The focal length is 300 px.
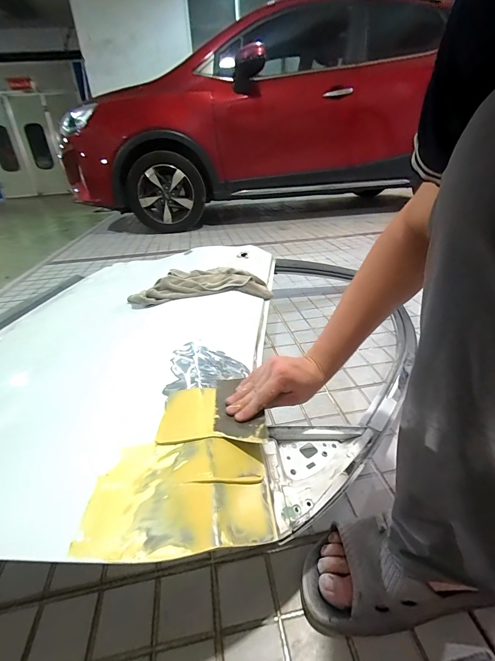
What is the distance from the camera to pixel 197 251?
1.178 meters

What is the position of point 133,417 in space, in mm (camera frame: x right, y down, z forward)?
(-315, 241, 843)

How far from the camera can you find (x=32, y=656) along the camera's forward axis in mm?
360

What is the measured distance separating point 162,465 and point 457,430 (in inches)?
12.31

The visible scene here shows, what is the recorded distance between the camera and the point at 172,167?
2.423 m

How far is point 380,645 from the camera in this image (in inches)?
13.73

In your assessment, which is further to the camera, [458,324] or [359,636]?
[359,636]

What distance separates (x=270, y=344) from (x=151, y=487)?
62.0 centimetres

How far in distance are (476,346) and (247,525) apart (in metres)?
0.280

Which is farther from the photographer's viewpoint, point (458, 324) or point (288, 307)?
point (288, 307)

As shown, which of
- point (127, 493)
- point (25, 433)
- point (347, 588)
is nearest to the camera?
point (127, 493)

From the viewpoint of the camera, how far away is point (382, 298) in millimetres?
425

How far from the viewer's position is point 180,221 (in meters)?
2.760

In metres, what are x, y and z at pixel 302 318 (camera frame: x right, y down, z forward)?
(0.195, -0.044, 1.074)

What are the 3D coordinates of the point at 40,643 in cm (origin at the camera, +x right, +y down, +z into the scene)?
(-25.2, 37.9, 37.0)

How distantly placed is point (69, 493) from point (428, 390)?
0.822 metres

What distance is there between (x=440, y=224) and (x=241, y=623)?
1.587ft

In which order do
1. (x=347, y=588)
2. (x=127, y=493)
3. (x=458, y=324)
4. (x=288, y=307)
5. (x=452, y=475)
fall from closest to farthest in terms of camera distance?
(x=458, y=324), (x=452, y=475), (x=127, y=493), (x=347, y=588), (x=288, y=307)

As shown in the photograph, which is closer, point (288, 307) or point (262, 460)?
point (262, 460)

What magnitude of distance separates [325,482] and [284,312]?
78.1 centimetres

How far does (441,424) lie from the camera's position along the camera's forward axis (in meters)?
0.264

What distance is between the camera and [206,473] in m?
0.362

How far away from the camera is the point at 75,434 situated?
0.792 meters
